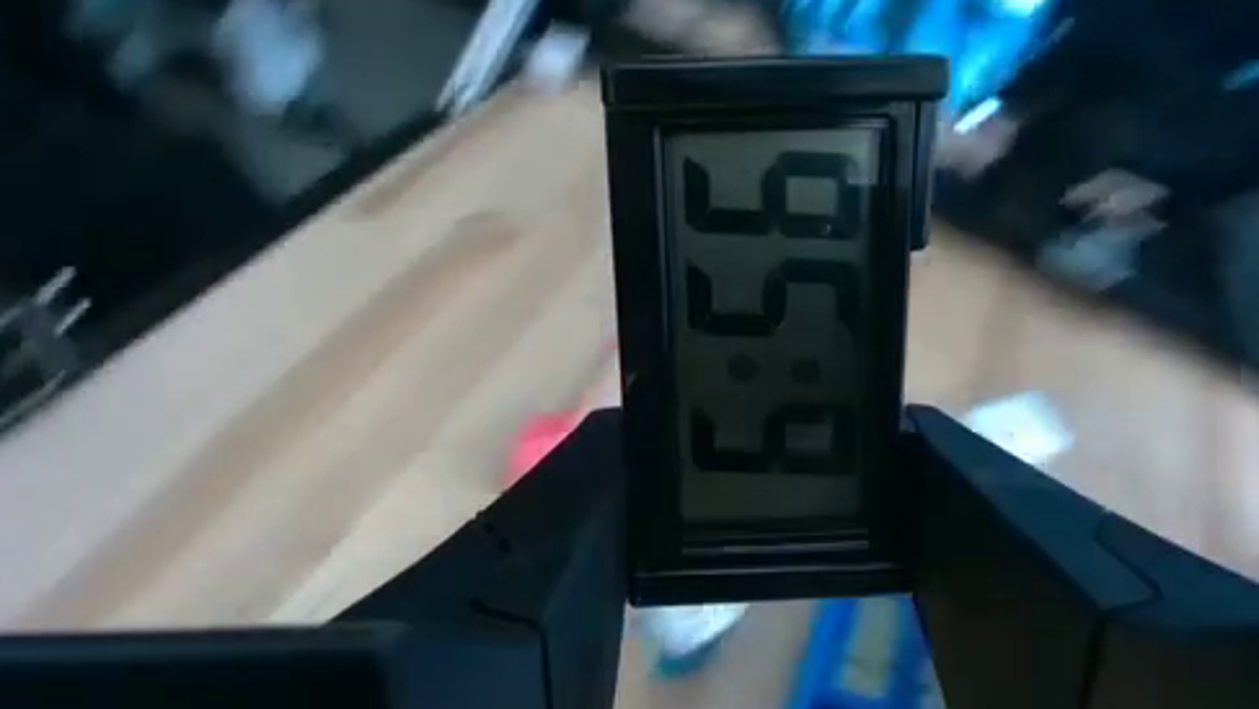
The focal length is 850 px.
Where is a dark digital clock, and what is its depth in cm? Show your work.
Location: (769, 151)
Edges: (774, 60), (799, 567)
Size in the image = √((799 - 774)² + (567 - 60)²) = 508 px
Real size ≈ 5.7 cm
Depth = focal length × real size / size in the image = 850 × 5.7 / 508 = 9.5 cm
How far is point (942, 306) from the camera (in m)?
0.539
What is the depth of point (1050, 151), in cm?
53.7
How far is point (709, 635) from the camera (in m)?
0.319
